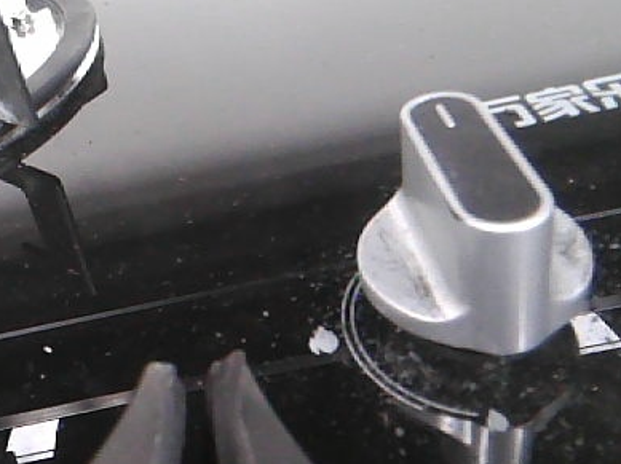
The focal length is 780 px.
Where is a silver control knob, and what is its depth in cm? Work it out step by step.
Pixel: (473, 260)
Opposite edges: (403, 171), (537, 345)
Size in pixels = √((537 − 403)² + (345 − 171)²) = 220 px
Actual size ≈ 4.0 cm
Depth = focal length × actual size ÷ size in pixels = 780 × 4.0 ÷ 220 = 14.2 cm
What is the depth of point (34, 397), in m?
0.165
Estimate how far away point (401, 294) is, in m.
0.147
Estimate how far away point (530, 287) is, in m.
0.131
